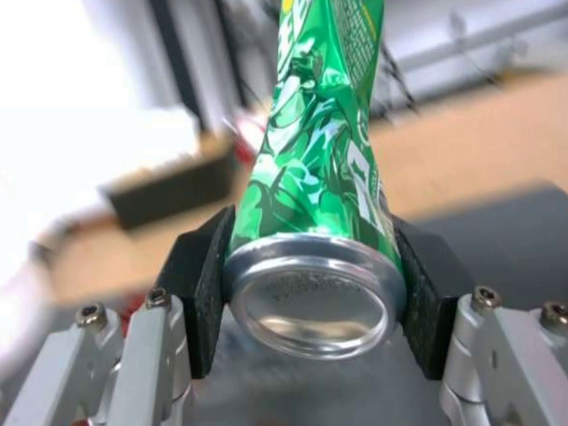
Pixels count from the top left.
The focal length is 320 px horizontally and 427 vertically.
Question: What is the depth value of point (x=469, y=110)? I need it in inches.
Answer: It's roughly 19.8in from the lens.

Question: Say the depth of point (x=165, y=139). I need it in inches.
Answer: 21.4in or so.

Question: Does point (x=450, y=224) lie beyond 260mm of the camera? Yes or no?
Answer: Yes

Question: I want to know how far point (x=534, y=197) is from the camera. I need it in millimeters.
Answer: Roughly 338mm from the viewpoint.

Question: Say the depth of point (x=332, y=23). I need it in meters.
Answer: Point (x=332, y=23) sits about 0.126m away.

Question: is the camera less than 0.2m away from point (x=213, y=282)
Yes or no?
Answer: Yes

